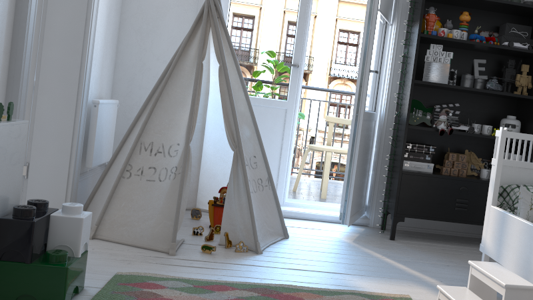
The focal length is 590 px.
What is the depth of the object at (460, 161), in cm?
419.3
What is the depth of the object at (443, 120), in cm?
392.2
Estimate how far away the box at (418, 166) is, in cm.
410.6
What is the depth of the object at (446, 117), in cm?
419.6
